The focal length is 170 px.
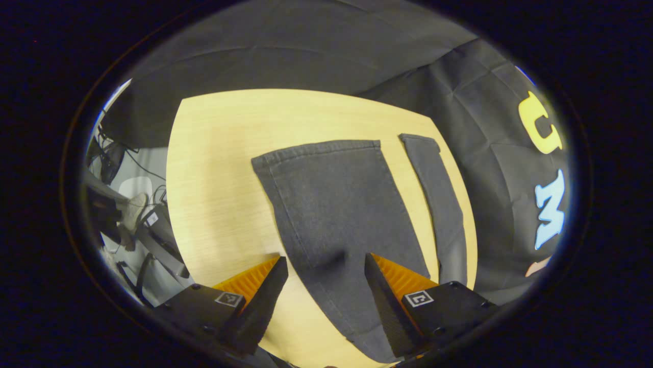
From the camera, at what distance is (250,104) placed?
21.9 cm

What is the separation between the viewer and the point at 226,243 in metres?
0.137

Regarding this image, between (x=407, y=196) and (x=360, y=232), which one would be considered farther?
(x=407, y=196)

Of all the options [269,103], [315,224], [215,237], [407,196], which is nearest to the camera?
[215,237]

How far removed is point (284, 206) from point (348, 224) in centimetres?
8.6

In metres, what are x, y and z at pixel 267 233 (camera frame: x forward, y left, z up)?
(0.161, 0.063, -0.056)

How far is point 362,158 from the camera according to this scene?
0.862 ft

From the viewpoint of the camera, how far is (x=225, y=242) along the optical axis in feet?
0.451

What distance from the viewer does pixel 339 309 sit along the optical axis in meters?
0.153

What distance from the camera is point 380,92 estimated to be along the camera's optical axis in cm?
104.0

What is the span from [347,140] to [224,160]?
7.45 inches

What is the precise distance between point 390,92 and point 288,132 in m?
1.222

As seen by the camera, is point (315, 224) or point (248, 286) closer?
point (248, 286)

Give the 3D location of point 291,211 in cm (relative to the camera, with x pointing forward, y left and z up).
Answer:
(18.0, 3.9, -3.1)

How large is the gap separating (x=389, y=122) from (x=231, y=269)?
0.461 metres

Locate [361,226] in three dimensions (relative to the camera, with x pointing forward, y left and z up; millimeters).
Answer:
(213, -48, -60)

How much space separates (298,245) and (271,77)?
2.746 feet

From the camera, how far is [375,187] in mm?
252

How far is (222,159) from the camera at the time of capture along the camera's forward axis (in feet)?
0.553

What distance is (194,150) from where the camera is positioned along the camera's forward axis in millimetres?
154

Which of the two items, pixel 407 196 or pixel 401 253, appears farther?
pixel 407 196

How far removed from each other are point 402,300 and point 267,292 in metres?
0.088

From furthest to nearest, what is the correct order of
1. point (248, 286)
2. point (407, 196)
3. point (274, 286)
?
point (407, 196) > point (274, 286) > point (248, 286)
